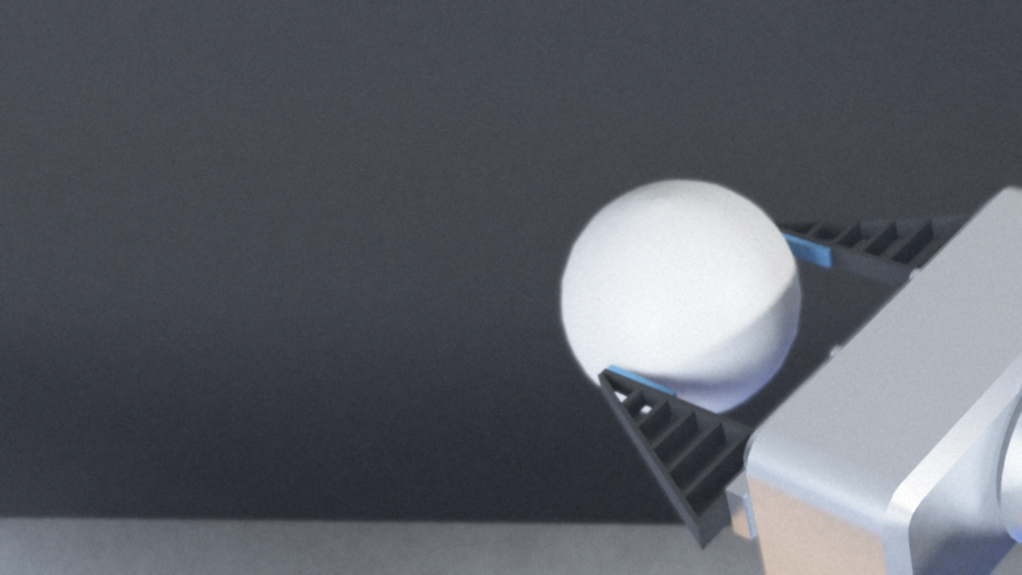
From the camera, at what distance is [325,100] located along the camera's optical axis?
78.9 cm

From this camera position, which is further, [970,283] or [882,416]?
[970,283]

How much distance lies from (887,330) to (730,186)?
1.611 feet

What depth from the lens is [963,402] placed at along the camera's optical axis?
351 mm

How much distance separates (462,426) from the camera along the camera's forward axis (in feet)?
3.845

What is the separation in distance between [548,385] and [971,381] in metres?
0.753

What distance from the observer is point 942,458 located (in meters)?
0.342

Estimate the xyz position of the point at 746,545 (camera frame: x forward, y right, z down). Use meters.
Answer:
(1.366, 0.202, 0.221)

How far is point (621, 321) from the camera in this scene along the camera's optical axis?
42.0 cm

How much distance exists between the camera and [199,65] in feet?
2.500

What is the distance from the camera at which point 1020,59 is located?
75.6cm

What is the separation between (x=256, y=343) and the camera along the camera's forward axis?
104.3 centimetres

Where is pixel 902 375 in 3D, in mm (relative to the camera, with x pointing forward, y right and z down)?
(362, 89, 20)

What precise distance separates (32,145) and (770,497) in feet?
1.881

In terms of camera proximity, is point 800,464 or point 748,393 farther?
point 748,393

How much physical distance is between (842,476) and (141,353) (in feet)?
2.565

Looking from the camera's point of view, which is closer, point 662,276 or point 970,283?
point 970,283

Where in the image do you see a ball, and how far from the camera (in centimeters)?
(683,292), 41.4 centimeters
